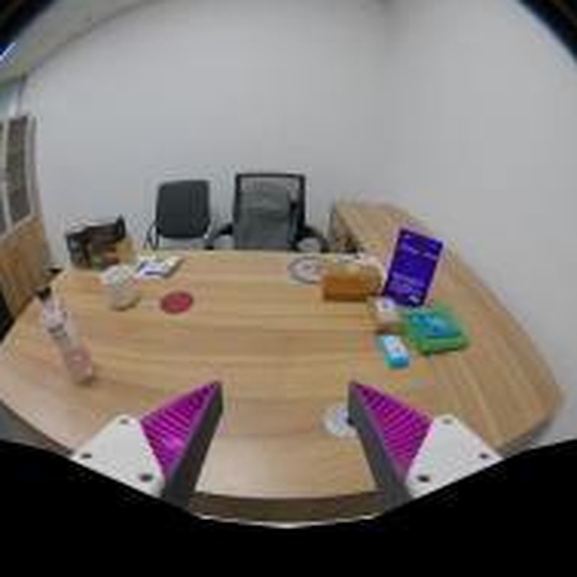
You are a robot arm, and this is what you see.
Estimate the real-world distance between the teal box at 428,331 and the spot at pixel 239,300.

18.1 inches.

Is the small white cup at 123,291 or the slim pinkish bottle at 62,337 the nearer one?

The slim pinkish bottle.

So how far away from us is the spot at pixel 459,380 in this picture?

17.8 inches.

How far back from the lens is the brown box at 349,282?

25.5 inches.

